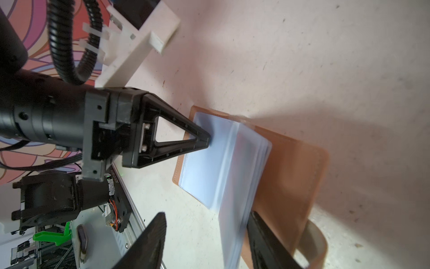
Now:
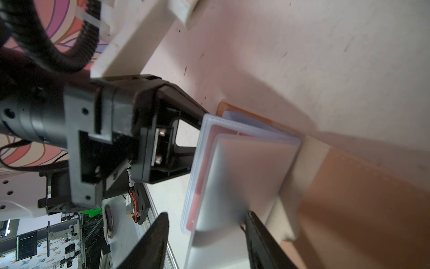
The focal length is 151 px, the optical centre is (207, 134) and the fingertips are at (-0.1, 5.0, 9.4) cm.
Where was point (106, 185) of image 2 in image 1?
[106, 165]
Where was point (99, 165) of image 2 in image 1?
[100, 152]
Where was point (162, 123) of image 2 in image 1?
[147, 119]
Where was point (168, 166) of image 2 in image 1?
[151, 154]
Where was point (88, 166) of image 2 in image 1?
[95, 148]
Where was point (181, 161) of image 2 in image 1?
[160, 151]
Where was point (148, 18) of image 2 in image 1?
[136, 49]
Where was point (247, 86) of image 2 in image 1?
[210, 93]
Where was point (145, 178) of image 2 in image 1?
[134, 163]
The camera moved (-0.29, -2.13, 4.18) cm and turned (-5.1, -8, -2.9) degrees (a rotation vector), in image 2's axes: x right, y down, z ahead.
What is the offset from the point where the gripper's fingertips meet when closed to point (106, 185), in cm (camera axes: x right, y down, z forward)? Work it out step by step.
In image 1: (106, 165)
Lens distortion: small
Without the rotation = (106, 165) rotated by (5.1, 8, 2.9) degrees = (134, 145)
Shift in y = 145 − 185 = -40 px
Pixels from centre = 145 − 134 = 11 px
Depth = (focal length × move down − pixels from centre × move ahead) / shift = (151 × (-2.13) − 11 × 4.18) / (-40) = (-321.63 − 45.98) / (-40) = -367.61 / (-40) = 9.2 cm
Right of the camera ≈ -6.1 cm
Down from the camera ≈ 2.9 cm
Offset = (right, down, depth) − fingertips = (-6.1, 2.9, 9.2) − (-0.1, 5.0, 9.4) = (-6.0, -2.1, -0.2) cm
Between the fingers? no
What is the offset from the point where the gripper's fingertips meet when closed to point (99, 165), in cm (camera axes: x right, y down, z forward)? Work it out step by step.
In image 1: (100, 152)
Lens distortion: small
Without the rotation = (100, 152) rotated by (5.1, 8, 2.9) degrees = (129, 133)
Shift in y = 133 − 165 = -32 px
Pixels from centre = 133 − 134 = -1 px
Depth = (focal length × move down − pixels from centre × move ahead) / shift = (151 × (-2.13) − (-1) × 4.18) / (-32) = (-321.63 − (-4.18)) / (-32) = -317.45 / (-32) = 9.9 cm
Right of the camera = (x − centre x) × depth / focal length = (99 − 207) × 9.9 / 151 = -7.1 cm
Down from the camera = (y − centre y) × depth / focal length = (165 − 134) × 9.9 / 151 = 2.0 cm
Offset = (right, down, depth) − fingertips = (-7.1, 2.0, 9.9) − (-0.1, 5.0, 9.4) = (-7.0, -3.0, 0.5) cm
Between the fingers? no
